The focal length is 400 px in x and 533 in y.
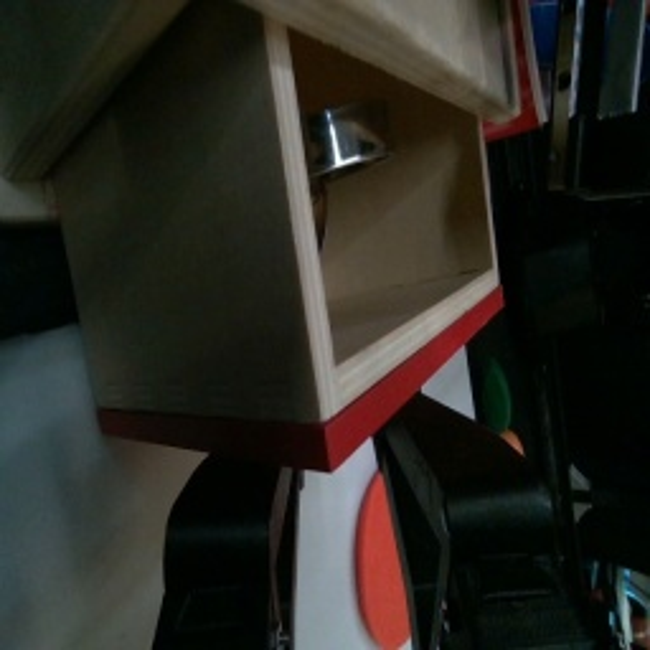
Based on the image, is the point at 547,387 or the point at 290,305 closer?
the point at 290,305

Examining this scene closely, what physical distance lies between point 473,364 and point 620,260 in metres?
0.22

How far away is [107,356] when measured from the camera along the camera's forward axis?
0.11 metres

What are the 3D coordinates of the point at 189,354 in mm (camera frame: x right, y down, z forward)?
(-30, 4, 86)

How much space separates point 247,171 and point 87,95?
4.2 centimetres

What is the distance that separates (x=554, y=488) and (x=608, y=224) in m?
0.30

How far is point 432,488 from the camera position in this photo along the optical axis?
0.258ft

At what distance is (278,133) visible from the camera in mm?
63

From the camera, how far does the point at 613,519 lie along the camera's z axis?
23.05 inches

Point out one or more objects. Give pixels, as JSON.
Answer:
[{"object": "cutter", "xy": [349, 140]}]

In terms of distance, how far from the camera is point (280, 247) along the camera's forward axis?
0.07 meters

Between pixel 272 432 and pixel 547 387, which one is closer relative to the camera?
pixel 272 432

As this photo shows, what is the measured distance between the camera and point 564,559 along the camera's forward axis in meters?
0.60

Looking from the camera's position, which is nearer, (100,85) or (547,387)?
(100,85)

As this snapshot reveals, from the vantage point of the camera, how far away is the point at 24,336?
0.11 metres

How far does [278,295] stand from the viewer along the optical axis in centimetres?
6.8

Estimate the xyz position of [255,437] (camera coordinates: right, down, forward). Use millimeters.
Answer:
(-14, 16, 78)

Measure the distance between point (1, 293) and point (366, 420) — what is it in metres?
0.10
